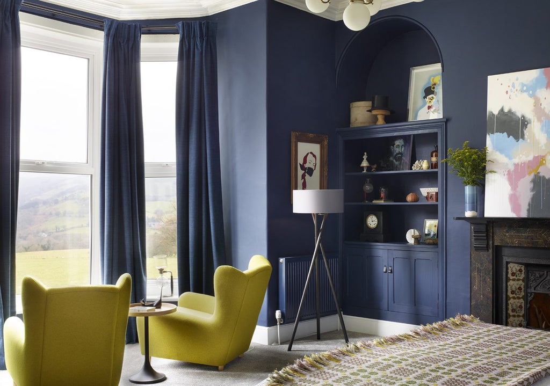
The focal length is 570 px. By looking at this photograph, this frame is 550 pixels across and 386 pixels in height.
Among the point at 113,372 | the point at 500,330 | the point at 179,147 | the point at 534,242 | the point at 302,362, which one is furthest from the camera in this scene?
the point at 179,147

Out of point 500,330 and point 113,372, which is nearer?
point 500,330

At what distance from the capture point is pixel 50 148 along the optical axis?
523cm

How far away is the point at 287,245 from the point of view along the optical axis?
18.0 ft

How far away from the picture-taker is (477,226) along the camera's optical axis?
477cm

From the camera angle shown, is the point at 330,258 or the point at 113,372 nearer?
the point at 113,372

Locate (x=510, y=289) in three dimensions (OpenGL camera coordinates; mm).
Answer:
(1933, -793, -4668)

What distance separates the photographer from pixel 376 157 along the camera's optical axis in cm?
616

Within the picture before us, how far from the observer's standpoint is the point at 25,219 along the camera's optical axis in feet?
16.6

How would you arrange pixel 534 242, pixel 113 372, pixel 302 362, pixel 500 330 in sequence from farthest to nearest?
pixel 534 242
pixel 113 372
pixel 500 330
pixel 302 362

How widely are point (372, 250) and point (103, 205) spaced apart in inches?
104

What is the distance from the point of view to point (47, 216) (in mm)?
5203

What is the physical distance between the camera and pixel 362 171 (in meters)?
6.16

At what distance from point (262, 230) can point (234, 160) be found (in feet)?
2.51

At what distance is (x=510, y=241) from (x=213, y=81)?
3.06 meters

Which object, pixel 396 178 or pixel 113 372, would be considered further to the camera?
pixel 396 178

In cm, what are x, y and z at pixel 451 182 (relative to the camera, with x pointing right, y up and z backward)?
(160, 9, -516)

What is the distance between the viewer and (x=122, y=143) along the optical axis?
529 centimetres

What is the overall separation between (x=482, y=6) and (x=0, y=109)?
13.7 feet

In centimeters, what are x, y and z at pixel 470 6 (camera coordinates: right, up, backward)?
(174, 166, -508)

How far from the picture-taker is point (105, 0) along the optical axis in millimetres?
5406

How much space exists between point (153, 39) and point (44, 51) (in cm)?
105

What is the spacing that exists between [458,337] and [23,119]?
4.17m
